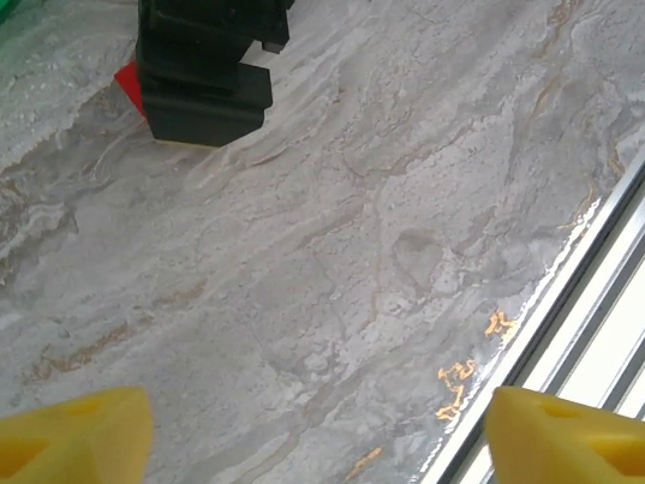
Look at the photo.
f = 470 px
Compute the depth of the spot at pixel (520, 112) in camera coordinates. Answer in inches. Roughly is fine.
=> roughly 11 in
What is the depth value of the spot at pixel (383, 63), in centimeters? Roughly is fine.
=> roughly 30 cm
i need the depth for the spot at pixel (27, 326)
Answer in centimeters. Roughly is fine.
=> roughly 28 cm
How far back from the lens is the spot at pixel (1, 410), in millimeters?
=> roughly 275 mm
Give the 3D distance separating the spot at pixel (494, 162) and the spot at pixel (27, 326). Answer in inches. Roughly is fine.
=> roughly 12 in
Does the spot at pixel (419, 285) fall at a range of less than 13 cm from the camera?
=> no
